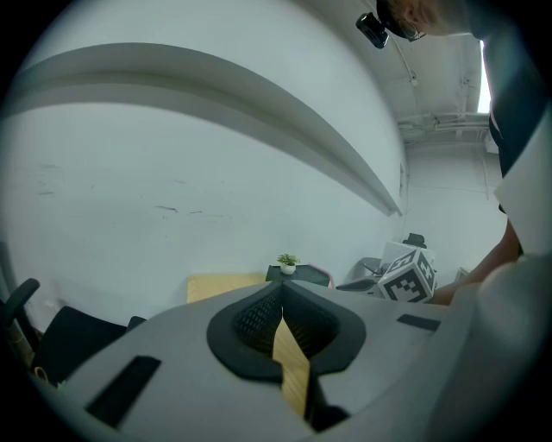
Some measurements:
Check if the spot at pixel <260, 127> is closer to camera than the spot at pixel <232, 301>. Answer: No
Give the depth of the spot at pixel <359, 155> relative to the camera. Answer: 0.678 meters
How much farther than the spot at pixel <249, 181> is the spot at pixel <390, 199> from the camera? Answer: 0.843 meters
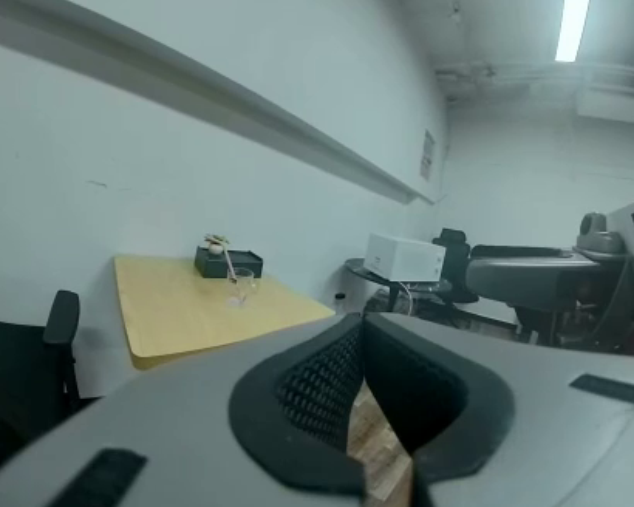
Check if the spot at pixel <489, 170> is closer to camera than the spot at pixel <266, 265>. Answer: No
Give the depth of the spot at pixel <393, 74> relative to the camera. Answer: 1.467 meters
